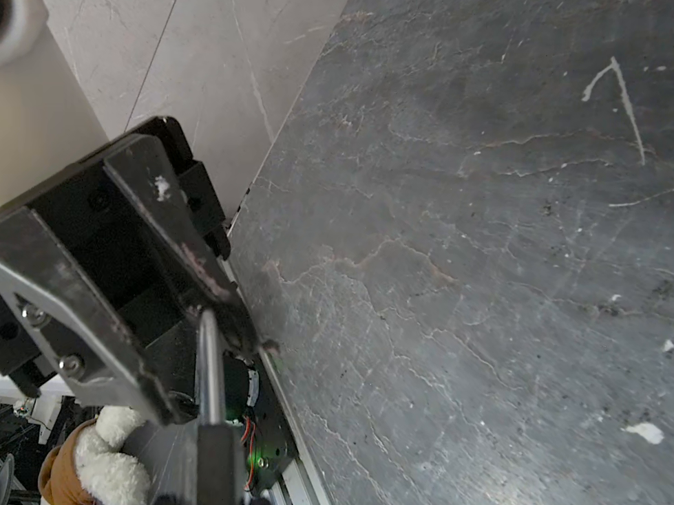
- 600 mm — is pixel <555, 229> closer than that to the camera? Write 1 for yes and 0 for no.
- 1
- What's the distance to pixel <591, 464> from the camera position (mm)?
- 269 mm or so.
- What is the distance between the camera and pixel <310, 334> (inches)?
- 17.9 in, roughly.
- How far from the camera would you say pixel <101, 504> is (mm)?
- That's 630 mm.
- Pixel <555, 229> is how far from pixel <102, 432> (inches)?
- Roughly 25.8 in in a straight line.
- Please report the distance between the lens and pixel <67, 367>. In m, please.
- Roughly 0.136 m from the viewpoint.
